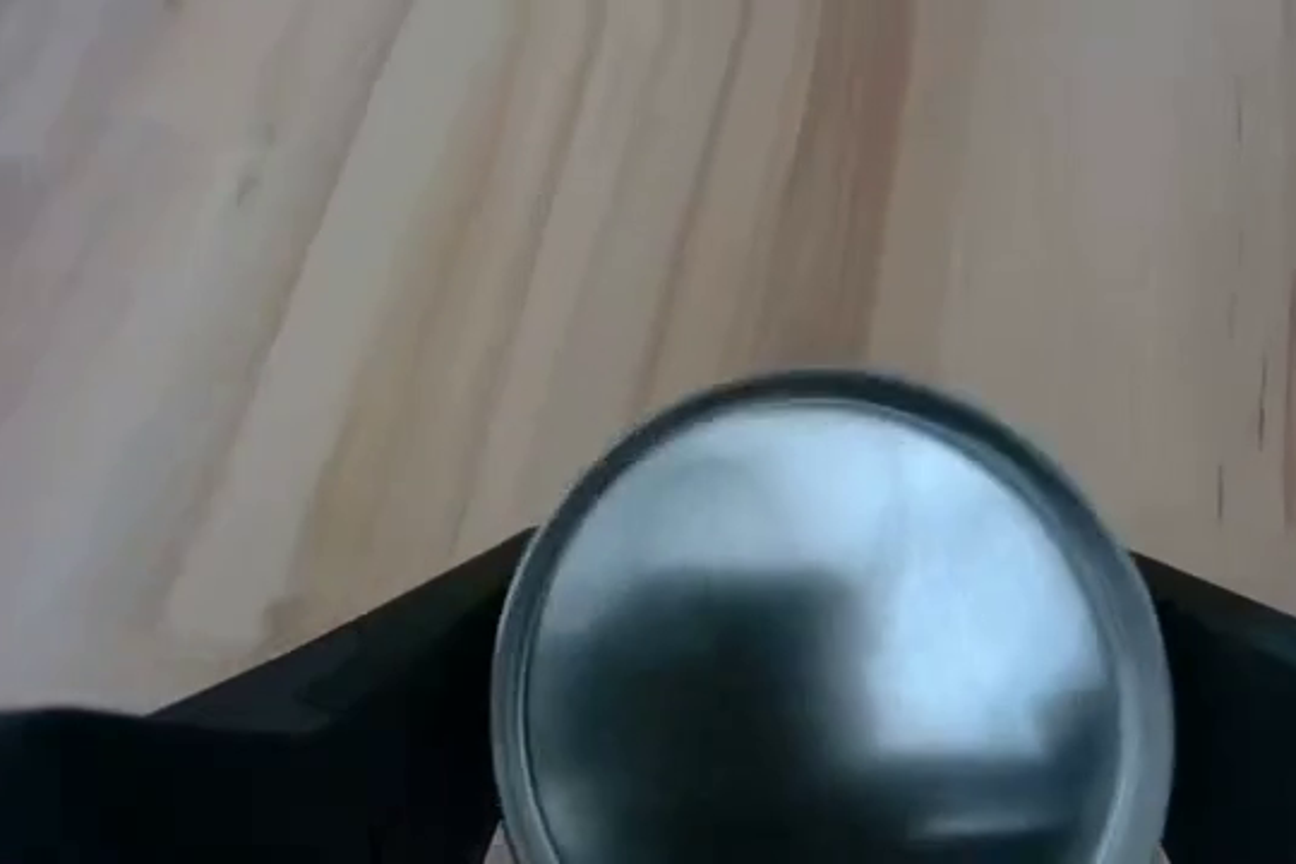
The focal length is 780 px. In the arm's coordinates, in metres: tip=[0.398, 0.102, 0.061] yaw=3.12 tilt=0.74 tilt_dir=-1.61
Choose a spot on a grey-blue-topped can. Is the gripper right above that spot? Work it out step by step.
Grey-blue-topped can: at (834, 668)
Spot straight below the gripper: (828, 575)
Gap right in the picture ≈ -0.003 m
Gap up in the picture ≈ -0.016 m
Picture right, in the arm's axes = (cos(yaw), sin(yaw)) = (cos(3.12), sin(3.12)) = (-1.000, 0.022)
Picture up, in the arm's axes = (-sin(yaw), cos(yaw)) = (-0.022, -1.000)
Move = gap right * picture right + gap up * picture up = -0.003 * (-1.000, 0.022) + (-0.016) * (-0.022, -1.000) = (0.003, 0.016) m
Target = tip + move = (0.398, 0.102) + (0.003, 0.016) = (0.401, 0.118) m
Length of the move = sqrt(0.003^2 + 0.016^2) = 0.016 m
Lined up (within 0.02 m)? 0.016 < 0.02, so yes
